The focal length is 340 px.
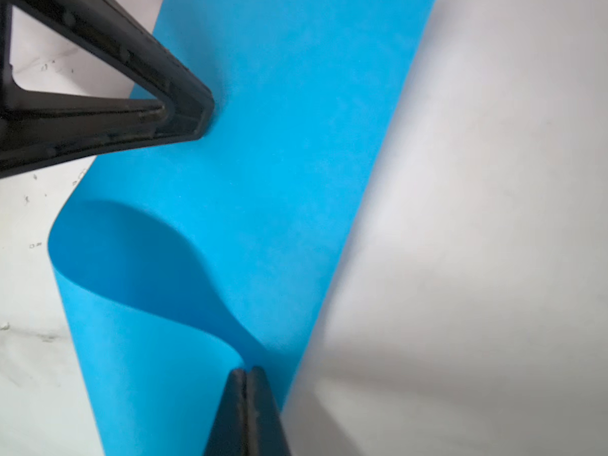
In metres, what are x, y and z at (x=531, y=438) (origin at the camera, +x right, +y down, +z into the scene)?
(0.049, 0.043, 0.090)

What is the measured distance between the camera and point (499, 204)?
0.297 feet

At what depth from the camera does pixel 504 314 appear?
3.58 inches

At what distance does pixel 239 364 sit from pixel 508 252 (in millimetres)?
77

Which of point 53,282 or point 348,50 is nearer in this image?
point 348,50

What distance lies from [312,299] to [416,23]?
2.98 inches

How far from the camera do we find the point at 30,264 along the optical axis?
13.4cm

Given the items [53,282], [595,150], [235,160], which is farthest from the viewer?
[53,282]

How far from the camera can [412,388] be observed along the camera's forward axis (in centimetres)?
9.6

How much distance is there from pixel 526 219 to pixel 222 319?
8.4 cm

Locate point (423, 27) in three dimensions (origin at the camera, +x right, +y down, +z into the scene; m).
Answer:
(0.031, -0.050, 0.092)

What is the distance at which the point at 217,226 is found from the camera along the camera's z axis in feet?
0.356

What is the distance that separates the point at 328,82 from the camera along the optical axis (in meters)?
0.099

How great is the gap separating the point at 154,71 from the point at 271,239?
0.187 feet

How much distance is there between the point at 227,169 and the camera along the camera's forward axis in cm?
10.8

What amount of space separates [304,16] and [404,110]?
4.1cm

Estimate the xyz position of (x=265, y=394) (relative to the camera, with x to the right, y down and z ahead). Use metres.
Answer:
(-0.010, 0.037, 0.084)

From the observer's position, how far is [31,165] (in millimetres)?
82

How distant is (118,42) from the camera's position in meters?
0.075

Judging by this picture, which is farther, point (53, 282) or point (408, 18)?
point (53, 282)

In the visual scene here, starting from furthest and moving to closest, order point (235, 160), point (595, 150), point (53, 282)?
point (53, 282) → point (235, 160) → point (595, 150)

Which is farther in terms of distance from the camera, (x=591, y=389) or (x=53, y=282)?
(x=53, y=282)

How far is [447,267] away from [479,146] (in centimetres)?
2.9
